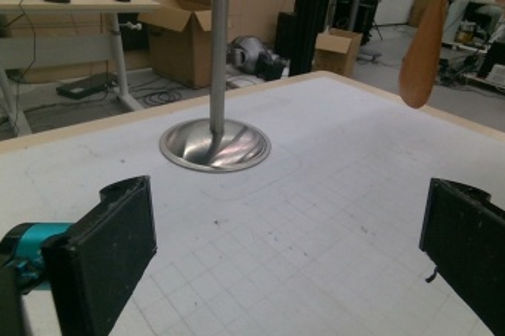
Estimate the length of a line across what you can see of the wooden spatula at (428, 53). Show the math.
Actual size ≈ 3.3 cm
Opposite edges: (410, 48), (439, 57)
Size in the image = √((439 - 410)² + (57 - 48)²) = 30 px
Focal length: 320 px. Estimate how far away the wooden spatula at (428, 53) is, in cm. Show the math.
Depth = focal length × actual size / size in the image = 320 × 3.3 / 30 = 35.2 cm
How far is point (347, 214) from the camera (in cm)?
33.9
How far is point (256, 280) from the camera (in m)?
0.26
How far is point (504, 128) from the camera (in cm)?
221.9
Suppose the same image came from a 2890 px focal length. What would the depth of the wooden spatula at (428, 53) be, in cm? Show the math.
Depth = focal length × actual size / size in the image = 2890 × 3.3 / 30 = 317.9 cm
